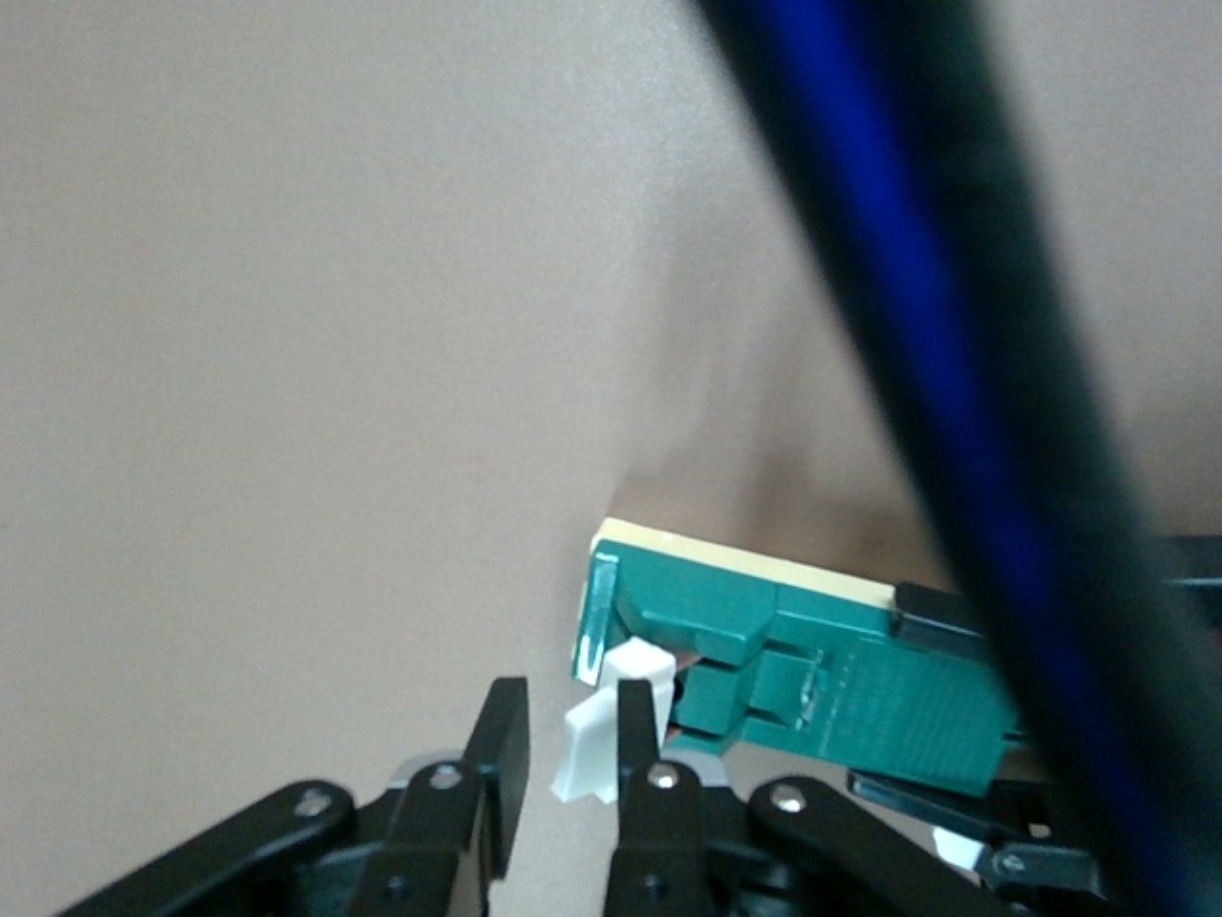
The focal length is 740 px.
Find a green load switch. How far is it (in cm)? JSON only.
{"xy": [799, 669], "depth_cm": 19.1}
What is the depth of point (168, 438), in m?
0.25
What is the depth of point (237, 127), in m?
0.21
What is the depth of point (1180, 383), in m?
0.18
